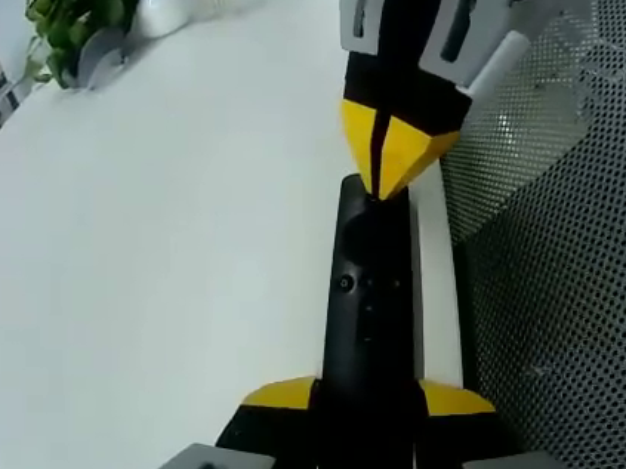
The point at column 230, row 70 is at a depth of 29.4 cm.
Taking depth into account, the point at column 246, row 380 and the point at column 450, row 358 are 9.6 cm apart.
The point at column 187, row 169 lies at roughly 21.8 cm from the camera.
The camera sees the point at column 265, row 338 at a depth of 14.6 cm.
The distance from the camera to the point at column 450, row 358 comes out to 12.3 cm.
